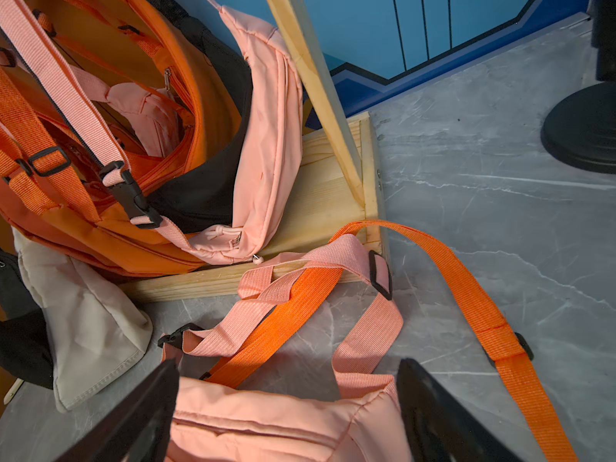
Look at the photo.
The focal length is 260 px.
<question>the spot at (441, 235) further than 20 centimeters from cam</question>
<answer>Yes.</answer>
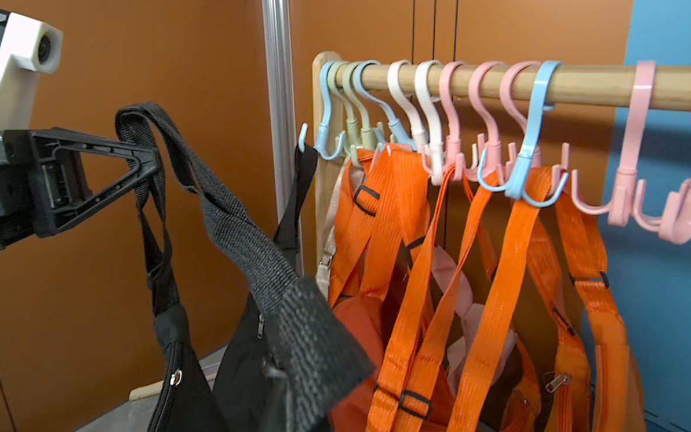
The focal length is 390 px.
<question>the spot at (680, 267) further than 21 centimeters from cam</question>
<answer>Yes.</answer>
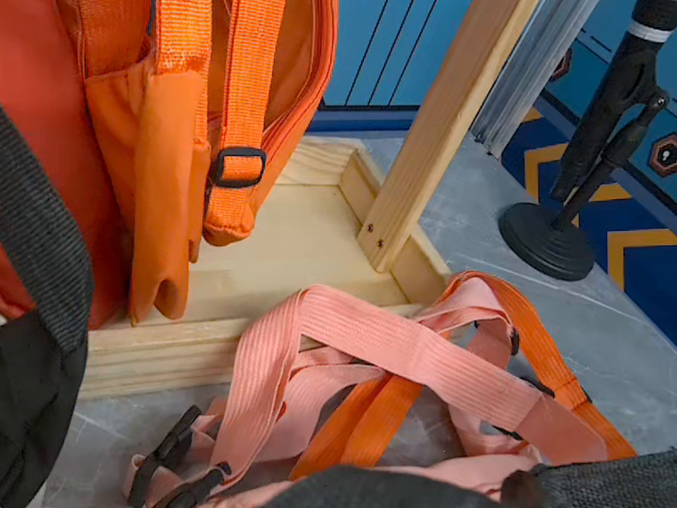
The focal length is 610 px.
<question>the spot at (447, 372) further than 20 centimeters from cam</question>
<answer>Yes.</answer>
